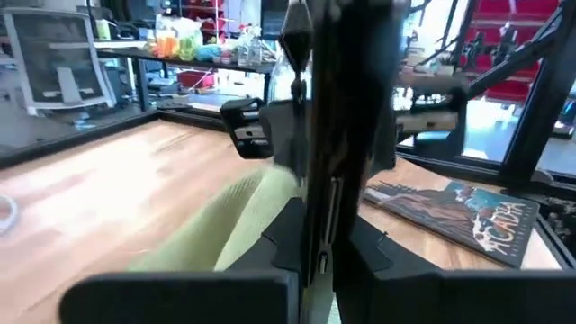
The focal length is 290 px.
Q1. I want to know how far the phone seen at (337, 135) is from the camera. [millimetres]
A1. 60

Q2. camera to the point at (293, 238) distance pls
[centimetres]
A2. 7.4

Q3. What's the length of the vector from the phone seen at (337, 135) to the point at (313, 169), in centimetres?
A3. 1.0

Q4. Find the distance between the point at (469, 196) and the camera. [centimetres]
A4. 42.7

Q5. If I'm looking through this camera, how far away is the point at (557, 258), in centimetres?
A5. 32.8

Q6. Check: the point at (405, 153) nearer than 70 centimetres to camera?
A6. Yep

